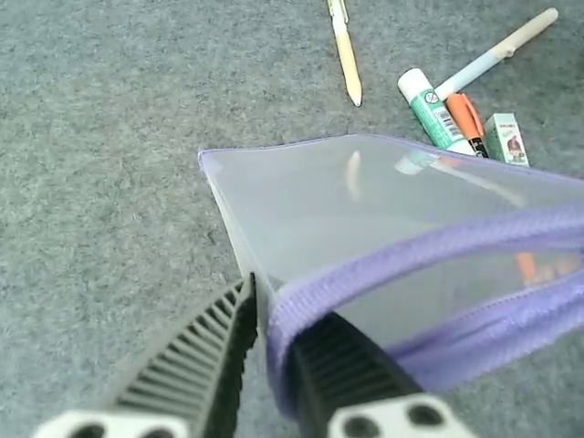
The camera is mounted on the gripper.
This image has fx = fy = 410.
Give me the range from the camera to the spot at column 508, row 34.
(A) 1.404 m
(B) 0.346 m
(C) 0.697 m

(B) 0.346 m

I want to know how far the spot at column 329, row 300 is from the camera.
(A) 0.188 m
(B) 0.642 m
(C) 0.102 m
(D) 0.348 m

(C) 0.102 m

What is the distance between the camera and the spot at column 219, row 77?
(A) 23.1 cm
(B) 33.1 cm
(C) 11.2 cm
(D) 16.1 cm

(B) 33.1 cm

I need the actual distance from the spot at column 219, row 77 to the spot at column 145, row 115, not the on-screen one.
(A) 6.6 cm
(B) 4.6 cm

(A) 6.6 cm

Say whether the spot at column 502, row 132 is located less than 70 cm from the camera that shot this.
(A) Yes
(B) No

(A) Yes

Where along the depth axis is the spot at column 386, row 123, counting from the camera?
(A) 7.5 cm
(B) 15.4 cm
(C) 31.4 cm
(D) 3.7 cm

(C) 31.4 cm

